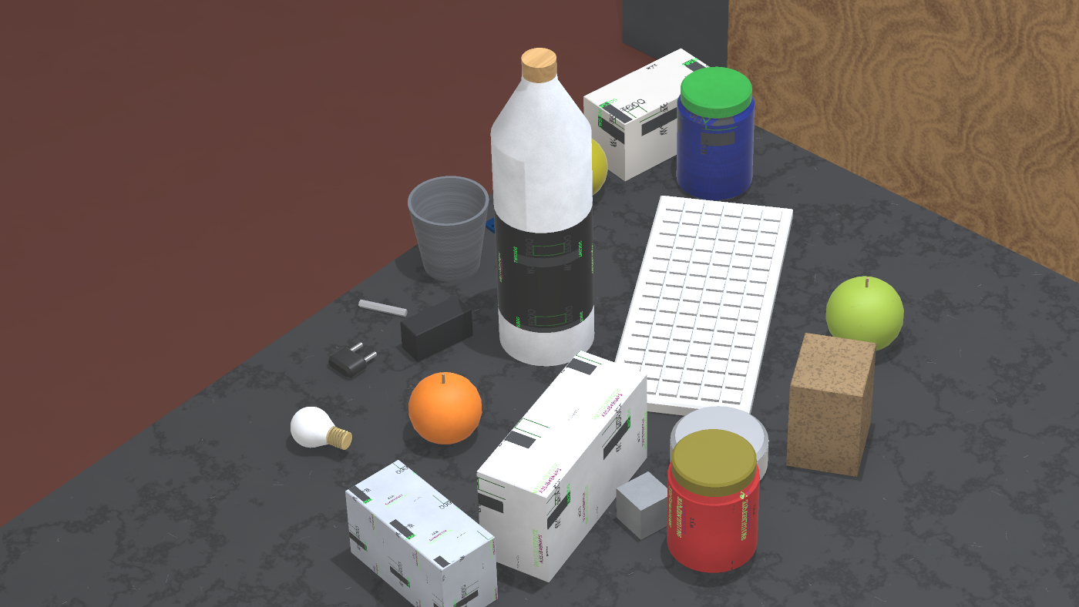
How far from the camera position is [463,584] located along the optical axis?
2252 mm

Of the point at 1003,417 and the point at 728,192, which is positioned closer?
the point at 1003,417

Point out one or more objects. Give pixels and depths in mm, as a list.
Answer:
- jar [715,134]: 2646 mm

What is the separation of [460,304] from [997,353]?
493 millimetres

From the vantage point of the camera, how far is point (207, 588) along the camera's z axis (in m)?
2.314

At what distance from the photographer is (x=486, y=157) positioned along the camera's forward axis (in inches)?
157.65

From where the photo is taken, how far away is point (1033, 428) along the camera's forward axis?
2.442 metres

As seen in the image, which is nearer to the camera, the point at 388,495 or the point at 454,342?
the point at 388,495

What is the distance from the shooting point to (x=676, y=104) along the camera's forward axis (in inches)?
107.23

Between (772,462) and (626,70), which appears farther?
(626,70)

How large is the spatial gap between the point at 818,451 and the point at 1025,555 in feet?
0.654

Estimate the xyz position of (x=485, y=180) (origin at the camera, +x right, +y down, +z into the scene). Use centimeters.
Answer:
(-7.7, -17.6, 396.2)

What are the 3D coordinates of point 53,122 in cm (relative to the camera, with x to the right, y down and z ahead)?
(-72.1, -26.8, 409.6)

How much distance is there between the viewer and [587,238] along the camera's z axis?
2457 millimetres

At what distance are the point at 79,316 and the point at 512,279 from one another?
1413 mm

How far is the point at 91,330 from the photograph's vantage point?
12.220 ft

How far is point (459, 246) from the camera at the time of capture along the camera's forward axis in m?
2.584

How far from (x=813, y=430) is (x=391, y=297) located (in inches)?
17.83
